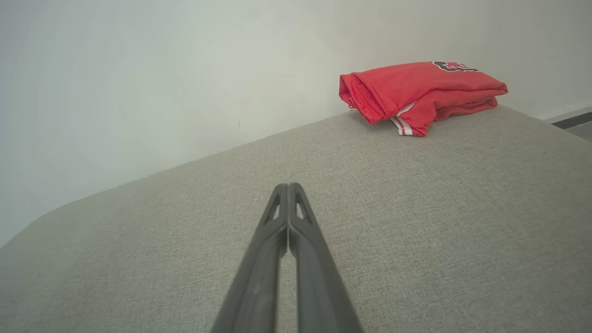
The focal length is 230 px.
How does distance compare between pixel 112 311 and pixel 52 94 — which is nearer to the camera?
pixel 112 311

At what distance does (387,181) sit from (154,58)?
1.920 ft

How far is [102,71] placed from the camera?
52.4 cm

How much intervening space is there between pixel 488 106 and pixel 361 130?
19.0 centimetres

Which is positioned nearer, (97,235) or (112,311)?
(112,311)

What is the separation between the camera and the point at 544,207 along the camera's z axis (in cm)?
18.5

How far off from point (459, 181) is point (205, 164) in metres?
0.407

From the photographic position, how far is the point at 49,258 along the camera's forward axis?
32.5 cm

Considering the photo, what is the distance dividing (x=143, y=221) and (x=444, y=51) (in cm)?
73.5

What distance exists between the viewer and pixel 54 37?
1.568ft

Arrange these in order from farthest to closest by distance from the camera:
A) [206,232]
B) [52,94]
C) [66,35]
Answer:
[52,94]
[66,35]
[206,232]

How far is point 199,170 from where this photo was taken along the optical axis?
42.0 cm

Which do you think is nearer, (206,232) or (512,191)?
(512,191)

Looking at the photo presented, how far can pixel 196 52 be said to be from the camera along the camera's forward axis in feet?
1.705

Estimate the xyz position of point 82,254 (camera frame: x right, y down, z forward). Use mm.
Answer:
(-302, 100, 307)

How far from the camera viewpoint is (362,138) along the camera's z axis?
0.342 m

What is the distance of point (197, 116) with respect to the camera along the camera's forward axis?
1.956 feet

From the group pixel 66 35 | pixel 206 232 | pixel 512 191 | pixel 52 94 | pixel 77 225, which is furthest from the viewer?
pixel 52 94

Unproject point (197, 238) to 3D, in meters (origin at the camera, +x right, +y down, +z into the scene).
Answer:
(-0.117, 0.064, 0.265)

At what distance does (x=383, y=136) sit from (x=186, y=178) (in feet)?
1.112

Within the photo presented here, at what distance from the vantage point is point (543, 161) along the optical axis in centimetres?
22.4

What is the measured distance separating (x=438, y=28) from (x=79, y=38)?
82.9 cm
